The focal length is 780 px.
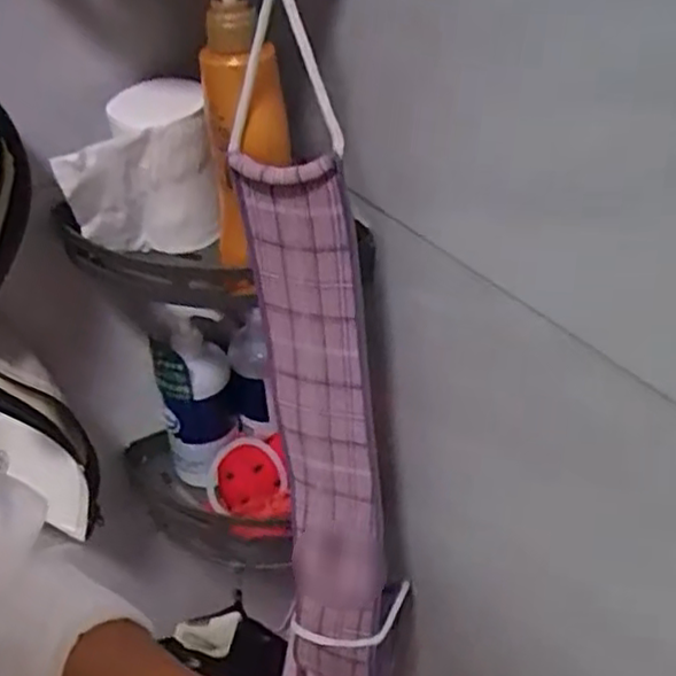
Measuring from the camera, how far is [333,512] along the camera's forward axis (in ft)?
2.23

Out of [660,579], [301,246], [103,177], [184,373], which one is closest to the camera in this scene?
[660,579]

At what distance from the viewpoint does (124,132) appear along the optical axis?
58.3 centimetres

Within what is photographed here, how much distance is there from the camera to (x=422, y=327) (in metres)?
0.60

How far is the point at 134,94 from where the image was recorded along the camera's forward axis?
23.41 inches

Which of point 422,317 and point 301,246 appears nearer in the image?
point 301,246

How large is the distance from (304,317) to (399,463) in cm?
17.0

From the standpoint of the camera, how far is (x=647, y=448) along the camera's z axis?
439mm

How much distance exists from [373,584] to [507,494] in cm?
18.8

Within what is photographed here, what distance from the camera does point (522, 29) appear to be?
0.43 m

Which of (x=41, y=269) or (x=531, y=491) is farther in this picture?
(x=41, y=269)

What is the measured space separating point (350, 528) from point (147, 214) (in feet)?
1.04

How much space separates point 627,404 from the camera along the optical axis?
1.428 ft

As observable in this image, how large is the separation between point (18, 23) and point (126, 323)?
11.29 inches

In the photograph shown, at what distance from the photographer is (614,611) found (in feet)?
1.70

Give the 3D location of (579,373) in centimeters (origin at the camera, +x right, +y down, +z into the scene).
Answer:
(14.1, 2.1, 45.8)

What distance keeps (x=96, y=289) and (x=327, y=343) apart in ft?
0.95

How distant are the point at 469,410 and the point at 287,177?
215 mm

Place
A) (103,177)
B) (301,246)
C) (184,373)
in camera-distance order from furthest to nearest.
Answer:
(184,373)
(103,177)
(301,246)

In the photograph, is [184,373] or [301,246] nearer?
[301,246]

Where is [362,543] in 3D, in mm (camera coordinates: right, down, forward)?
(21, 180, 684)

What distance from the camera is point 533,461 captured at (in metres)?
0.54

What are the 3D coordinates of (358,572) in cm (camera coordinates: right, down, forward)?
(1.8, 20.8, 69.3)
